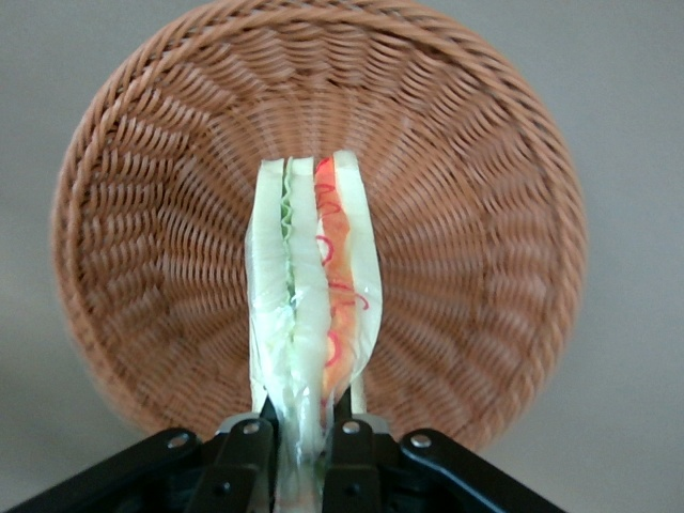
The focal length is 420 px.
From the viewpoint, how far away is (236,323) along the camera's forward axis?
275 mm

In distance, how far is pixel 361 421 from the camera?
119 millimetres

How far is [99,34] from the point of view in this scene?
0.25 metres

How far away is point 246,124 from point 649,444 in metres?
0.37

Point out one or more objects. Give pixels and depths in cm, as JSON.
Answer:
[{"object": "sandwich", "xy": [312, 290], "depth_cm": 14.2}, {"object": "reddish-brown wicker basket", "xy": [139, 267], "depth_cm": 26.6}]

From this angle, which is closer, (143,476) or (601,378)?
(143,476)

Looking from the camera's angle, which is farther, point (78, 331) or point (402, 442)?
point (78, 331)

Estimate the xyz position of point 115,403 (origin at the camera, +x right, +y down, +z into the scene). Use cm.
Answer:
(-13.8, 8.5, 24.8)

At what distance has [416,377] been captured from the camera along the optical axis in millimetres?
288

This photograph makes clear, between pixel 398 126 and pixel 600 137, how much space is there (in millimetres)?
130

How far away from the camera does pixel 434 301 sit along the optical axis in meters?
0.28

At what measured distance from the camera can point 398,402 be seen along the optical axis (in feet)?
0.94

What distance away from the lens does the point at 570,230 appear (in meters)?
0.22

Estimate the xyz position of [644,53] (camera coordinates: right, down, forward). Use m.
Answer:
(0.180, -0.125, 0.248)

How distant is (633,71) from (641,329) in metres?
0.17

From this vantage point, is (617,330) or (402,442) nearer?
(402,442)

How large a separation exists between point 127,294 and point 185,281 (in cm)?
3.5

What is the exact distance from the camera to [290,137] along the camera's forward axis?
253 millimetres
